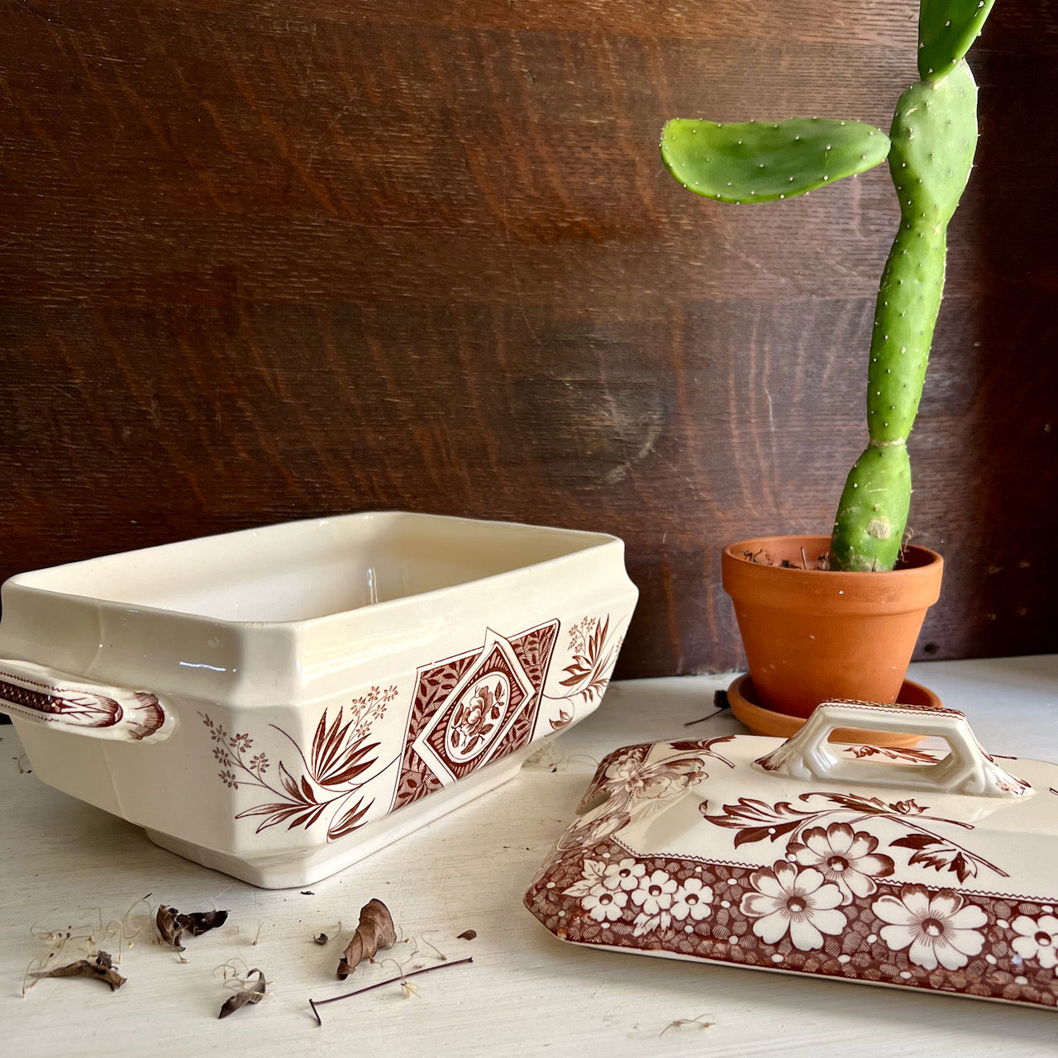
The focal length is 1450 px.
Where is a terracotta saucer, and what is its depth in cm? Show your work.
Position in the image: (793, 724)
Edges: (731, 711), (941, 707)
Size in the image = √((941 − 731)² + (711 − 707)²) = 210 px
True size ≈ 10.3 cm
Depth = focal length × true size / size in the image = 1450 × 10.3 / 210 = 71.1 cm
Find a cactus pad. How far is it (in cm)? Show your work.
Position in the image: (767, 155)
Edges: (664, 159), (888, 150)
Size in the image = √((888 − 664)² + (159 − 150)²) = 224 px
True size ≈ 10.2 cm
Depth = focal length × true size / size in the image = 1450 × 10.2 / 224 = 66.0 cm
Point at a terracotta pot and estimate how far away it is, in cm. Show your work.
Position in the image: (826, 621)
Edges: (736, 615), (919, 630)
Size in the image = √((919 − 736)² + (630 − 615)²) = 184 px
True size ≈ 8.8 cm
Depth = focal length × true size / size in the image = 1450 × 8.8 / 184 = 69.3 cm
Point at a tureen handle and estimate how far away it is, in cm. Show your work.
Position in the image: (902, 775)
Edges: (758, 759), (1031, 786)
Size in the image = √((1031 − 758)² + (786 − 759)²) = 274 px
True size ≈ 10.3 cm
Depth = focal length × true size / size in the image = 1450 × 10.3 / 274 = 54.5 cm
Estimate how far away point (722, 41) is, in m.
0.784
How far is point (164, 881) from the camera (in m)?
0.570
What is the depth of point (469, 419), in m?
0.794
